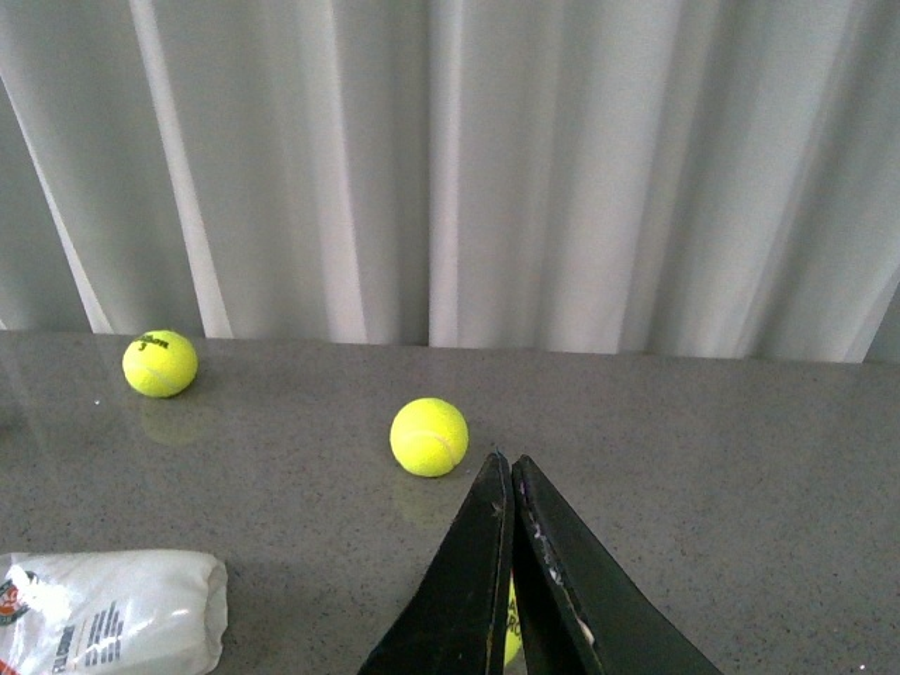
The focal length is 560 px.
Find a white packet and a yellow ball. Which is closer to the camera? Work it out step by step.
White packet: pixel (130, 612), depth ≈ 31.1 cm
Yellow ball: pixel (429, 432), depth ≈ 46.1 cm
Compare the depths: 31.1 < 46.1
Closer: white packet
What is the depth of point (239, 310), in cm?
68.4
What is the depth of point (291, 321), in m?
0.724
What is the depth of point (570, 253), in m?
0.649
